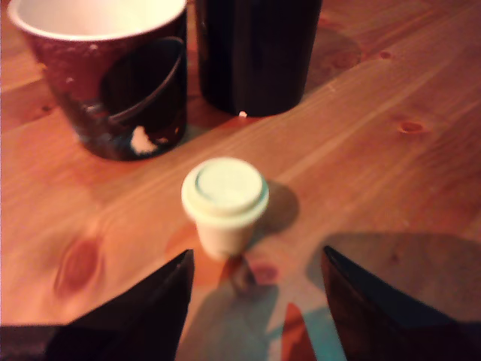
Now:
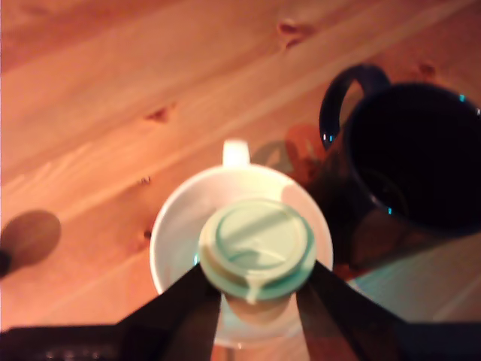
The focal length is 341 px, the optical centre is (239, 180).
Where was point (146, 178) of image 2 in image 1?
hidden
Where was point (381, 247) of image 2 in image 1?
[247, 36]
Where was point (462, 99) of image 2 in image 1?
out of view
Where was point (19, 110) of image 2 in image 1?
out of view
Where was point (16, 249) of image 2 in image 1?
out of view
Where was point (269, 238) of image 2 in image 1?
out of view
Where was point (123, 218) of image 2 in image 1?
[22, 100]
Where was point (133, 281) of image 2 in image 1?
[24, 138]
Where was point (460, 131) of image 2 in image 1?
out of view
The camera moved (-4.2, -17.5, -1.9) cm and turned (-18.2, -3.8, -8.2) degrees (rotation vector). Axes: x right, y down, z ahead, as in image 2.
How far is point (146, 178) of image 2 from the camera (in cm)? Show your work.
Match in image 1: hidden, so can't triangulate
Depth ~ 24.7 cm
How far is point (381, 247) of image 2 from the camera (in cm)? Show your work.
Match in image 1: (247, 36)
Lens distortion: small
Corrected for the turn = (247, 36) rotated by (18.2, 3.8, 8.2) degrees = (308, -113)
Shift in y = -113 - 247 = -360 px
Pixels from centre = -113 - 180 = -293 px
Depth = (focal length * move down - pixels from centre * move ahead) / shift = (341 * (-17.5) - (-293) * (-1.9)) / (-360) = (-5967.5 - 556.7) / (-360) = -6524.2 / (-360) = 18.1 cm
